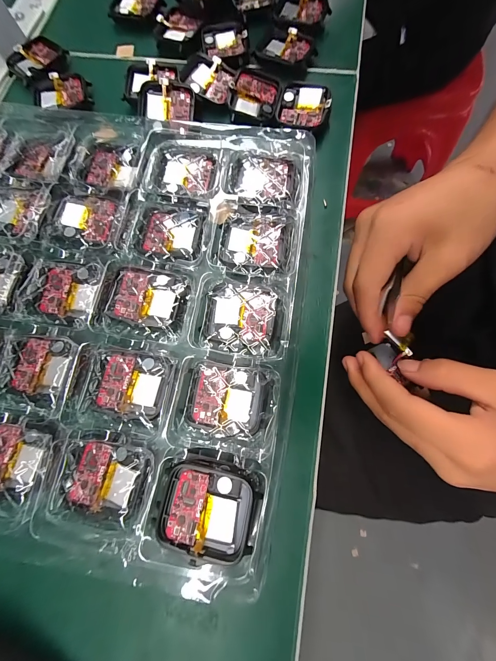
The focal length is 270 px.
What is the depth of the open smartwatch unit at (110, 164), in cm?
19.3
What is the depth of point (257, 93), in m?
0.204
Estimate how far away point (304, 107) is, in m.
0.199
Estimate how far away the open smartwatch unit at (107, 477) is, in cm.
14.2
